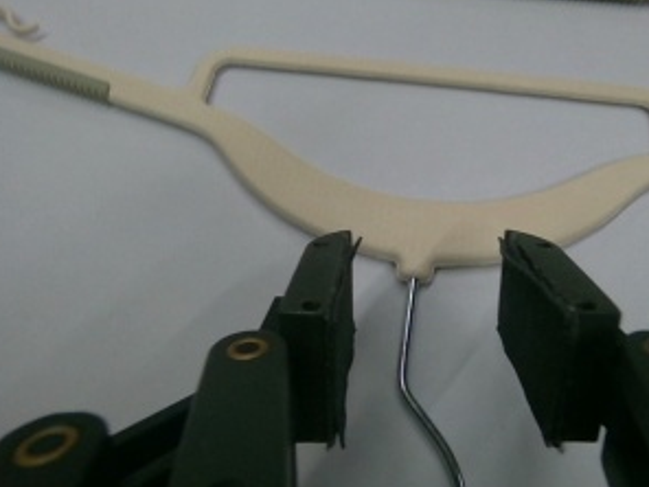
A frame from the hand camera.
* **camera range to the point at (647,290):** 4.5 inches.
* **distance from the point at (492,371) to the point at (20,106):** 6.5 inches.
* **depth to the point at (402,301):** 4.8 inches.
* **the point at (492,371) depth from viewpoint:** 4.4 inches.
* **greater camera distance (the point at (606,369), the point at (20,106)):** The point at (20,106).
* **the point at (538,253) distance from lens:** 3.3 inches.
